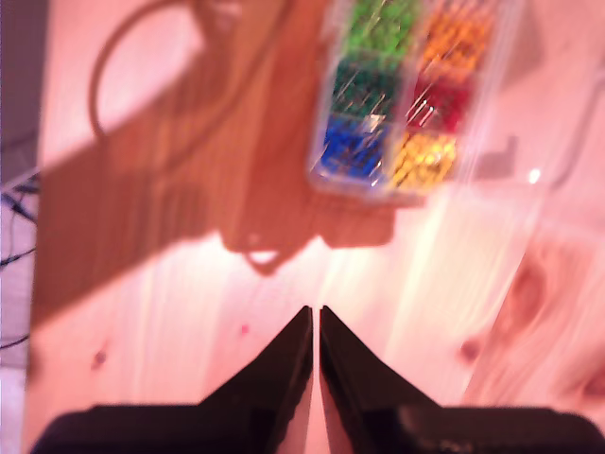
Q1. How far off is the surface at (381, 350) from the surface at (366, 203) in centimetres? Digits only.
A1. 7.9

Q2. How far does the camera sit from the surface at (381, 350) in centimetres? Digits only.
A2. 22.2

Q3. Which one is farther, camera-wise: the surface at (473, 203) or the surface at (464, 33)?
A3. surface at (473, 203)

